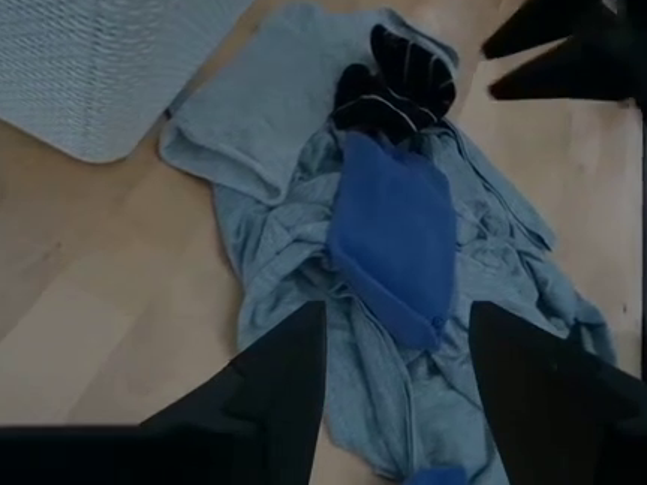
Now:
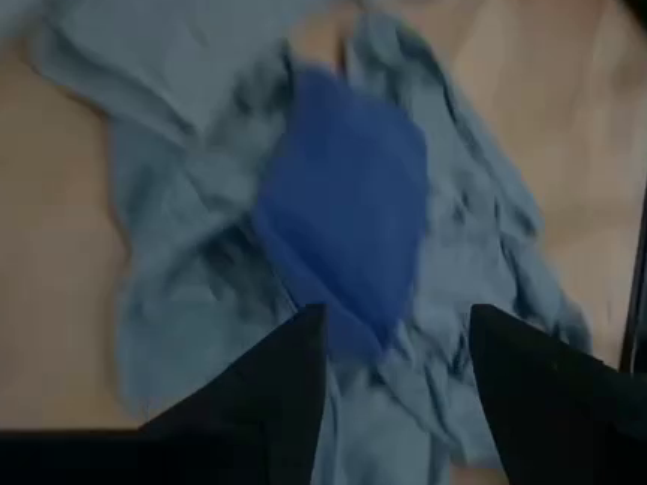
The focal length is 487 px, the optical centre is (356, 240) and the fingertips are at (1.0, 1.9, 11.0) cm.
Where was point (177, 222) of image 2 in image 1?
[275, 255]
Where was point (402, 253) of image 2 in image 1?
[441, 265]
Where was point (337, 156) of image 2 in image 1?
[383, 197]
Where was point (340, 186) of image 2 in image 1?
[388, 219]
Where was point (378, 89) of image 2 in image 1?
[403, 146]
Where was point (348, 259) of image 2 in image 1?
[402, 272]
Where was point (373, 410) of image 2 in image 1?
[434, 392]
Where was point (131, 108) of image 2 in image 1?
[229, 179]
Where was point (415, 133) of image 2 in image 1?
[438, 175]
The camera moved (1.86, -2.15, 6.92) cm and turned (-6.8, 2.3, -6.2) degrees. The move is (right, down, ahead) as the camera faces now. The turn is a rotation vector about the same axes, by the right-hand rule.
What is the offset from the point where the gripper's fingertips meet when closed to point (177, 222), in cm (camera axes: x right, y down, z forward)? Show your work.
Same point in image 1: (275, 255)
Lens distortion: small
With the camera's turn undone = (275, 255) rotated by (6.8, -2.3, 6.2) degrees = (256, 187)
Disparity in x = 256 - 177 = 79 px
Pixels from centre = 256 - 356 = -100 px
Depth = (focal length * move right - pixels from centre * move ahead) / disparity = (487 * 1.86 - (-100) * 6.92) / 79 = (905.82 - (-692)) / 79 = 1597.82 / 79 = 20.2 cm
Right of the camera = (x - centre x) * depth / focal length = (177 - 356) * 20.2 / 487 = -7.4 cm
Down from the camera = (y - centre y) * depth / focal length = (222 - 240) * 20.2 / 487 = -0.7 cm
From the fingertips = (right, down, depth) - fingertips = (-7.4, -0.7, 20.2) - (1.0, 1.9, 11.0) = (-8.4, -2.6, 9.2) cm
Between the fingers? no
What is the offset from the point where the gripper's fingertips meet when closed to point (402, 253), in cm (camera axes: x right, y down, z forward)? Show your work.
Same point in image 1: (441, 265)
Lens distortion: small
With the camera's turn undone = (441, 265) rotated by (6.8, -2.3, 6.2) degrees = (421, 215)
Disparity in y = 215 - 253 = -38 px
Pixels from centre = 215 - 240 = -25 px
Depth = (focal length * move down - pixels from centre * move ahead) / disparity = (487 * (-2.15) - (-25) * 6.92) / (-38) = (-1047.05 - (-173)) / (-38) = -874.05 / (-38) = 23.0 cm
Right of the camera = (x - centre x) * depth / focal length = (402 - 356) * 23.0 / 487 = 2.2 cm
Down from the camera = (y - centre y) * depth / focal length = (253 - 240) * 23.0 / 487 = 0.6 cm
From the fingertips = (right, down, depth) - fingertips = (2.2, 0.6, 23.0) - (1.0, 1.9, 11.0) = (1.2, -1.3, 12.0) cm
Between the fingers? no
